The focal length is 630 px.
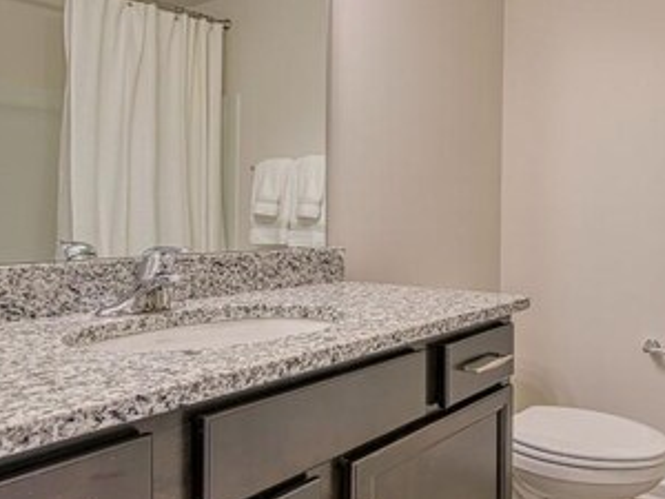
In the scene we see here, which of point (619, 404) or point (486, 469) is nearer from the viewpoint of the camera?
point (486, 469)

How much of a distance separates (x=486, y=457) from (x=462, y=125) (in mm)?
1292

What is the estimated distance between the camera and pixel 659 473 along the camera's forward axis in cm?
154

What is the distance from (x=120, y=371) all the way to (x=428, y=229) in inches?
55.9

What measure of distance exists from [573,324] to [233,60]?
1.51m

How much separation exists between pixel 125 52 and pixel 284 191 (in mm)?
486

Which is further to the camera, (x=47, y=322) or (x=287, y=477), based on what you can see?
(x=47, y=322)

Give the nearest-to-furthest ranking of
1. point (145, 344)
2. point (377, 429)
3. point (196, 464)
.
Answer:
1. point (196, 464)
2. point (377, 429)
3. point (145, 344)

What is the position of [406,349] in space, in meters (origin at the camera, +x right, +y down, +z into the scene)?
(0.13, 0.17, 1.09)

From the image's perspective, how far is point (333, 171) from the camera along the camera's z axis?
1796 millimetres

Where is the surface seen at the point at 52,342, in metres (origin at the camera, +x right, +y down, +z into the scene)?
(-0.38, 0.13, 1.02)

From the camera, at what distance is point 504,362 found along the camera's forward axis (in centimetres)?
131

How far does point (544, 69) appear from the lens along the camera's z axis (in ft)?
7.53

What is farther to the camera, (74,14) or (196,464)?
(74,14)

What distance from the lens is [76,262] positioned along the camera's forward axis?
1.30 metres

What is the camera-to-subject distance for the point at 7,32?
1251 millimetres

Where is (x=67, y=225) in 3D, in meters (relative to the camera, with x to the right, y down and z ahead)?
(-0.47, -0.05, 1.32)

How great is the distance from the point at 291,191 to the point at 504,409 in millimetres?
777

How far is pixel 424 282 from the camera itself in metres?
2.08

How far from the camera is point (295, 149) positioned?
171 centimetres

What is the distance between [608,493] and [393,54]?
1.41m

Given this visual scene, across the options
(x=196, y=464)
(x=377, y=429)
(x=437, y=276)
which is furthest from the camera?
(x=437, y=276)

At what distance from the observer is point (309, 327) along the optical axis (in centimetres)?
129
